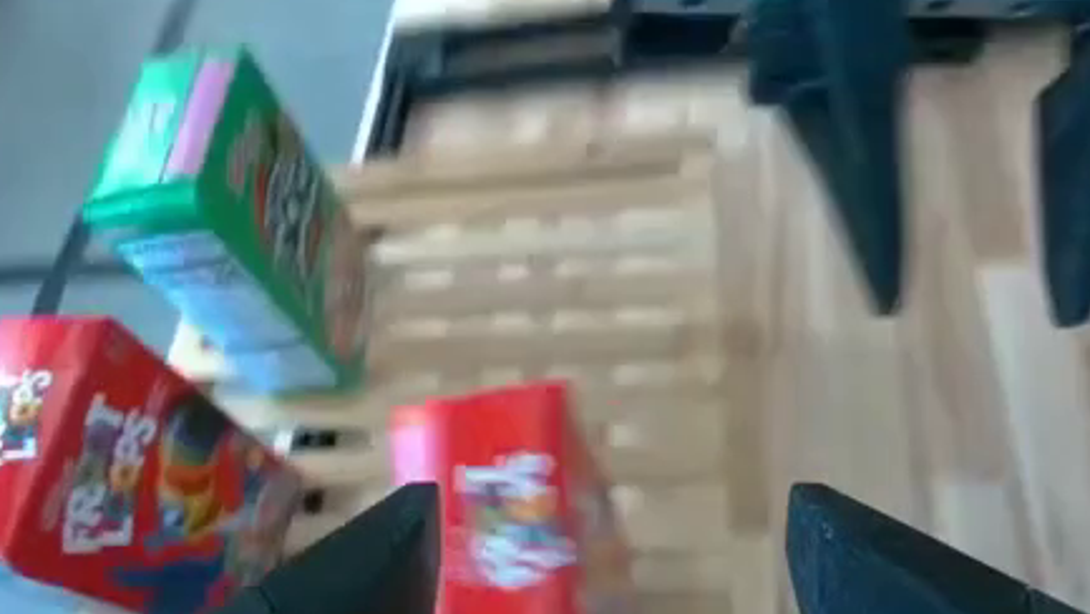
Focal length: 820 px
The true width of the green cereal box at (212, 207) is 7.4 cm.
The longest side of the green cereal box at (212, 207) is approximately 11.9 cm.
